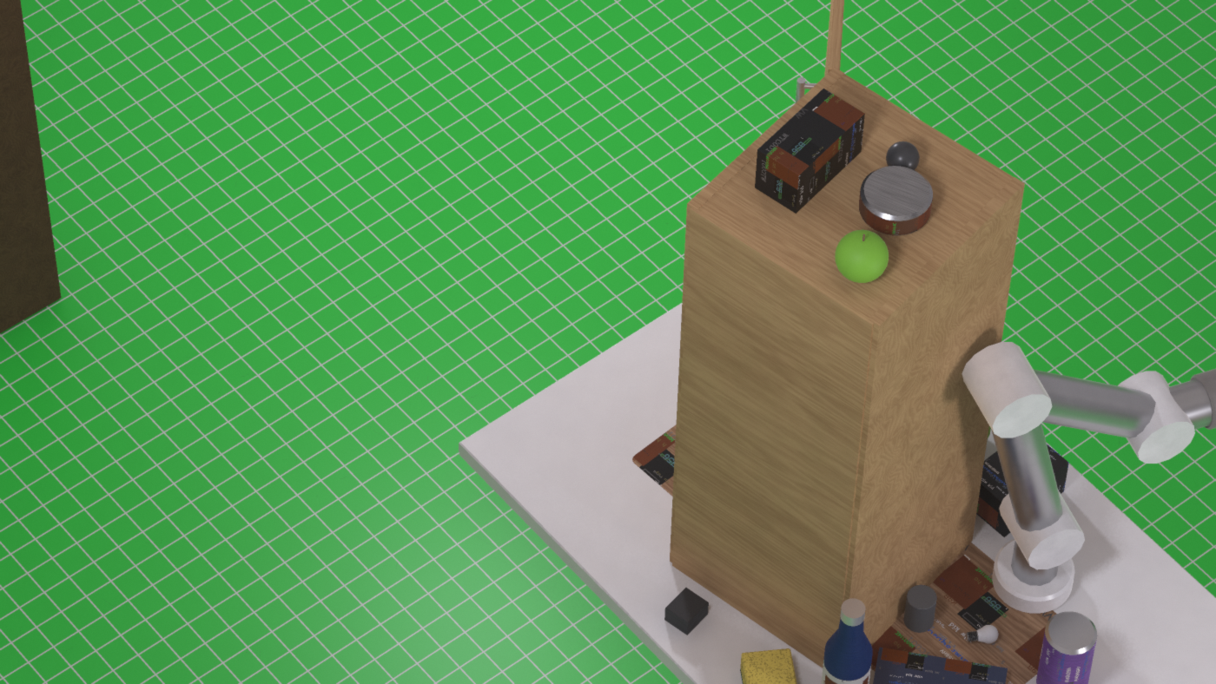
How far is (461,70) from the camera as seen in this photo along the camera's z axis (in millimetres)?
6898

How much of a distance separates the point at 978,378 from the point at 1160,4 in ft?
6.905

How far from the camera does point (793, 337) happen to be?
491.4 centimetres

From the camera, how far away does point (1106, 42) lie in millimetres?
6962

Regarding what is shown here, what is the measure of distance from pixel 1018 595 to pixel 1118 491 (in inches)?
40.18

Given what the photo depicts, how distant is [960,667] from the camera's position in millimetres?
5344

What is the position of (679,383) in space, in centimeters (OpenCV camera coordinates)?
(8.9, 5.1, 516.2)

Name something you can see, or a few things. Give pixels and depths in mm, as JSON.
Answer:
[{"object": "box", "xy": [809, 150], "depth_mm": 4855}, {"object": "cylinder", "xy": [920, 608], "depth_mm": 5357}]

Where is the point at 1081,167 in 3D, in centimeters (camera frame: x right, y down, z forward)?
(77.3, -28.4, 678.8)

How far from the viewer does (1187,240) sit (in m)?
6.697

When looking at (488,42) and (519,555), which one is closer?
(519,555)

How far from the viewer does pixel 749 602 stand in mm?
5383

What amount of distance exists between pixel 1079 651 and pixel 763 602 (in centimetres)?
41.3

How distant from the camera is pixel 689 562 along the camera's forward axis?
17.793ft

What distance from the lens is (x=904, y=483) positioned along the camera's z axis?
5148 millimetres

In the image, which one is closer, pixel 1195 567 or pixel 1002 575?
pixel 1002 575

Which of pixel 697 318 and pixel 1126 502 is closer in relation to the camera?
pixel 697 318

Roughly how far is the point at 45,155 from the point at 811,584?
79.24 inches
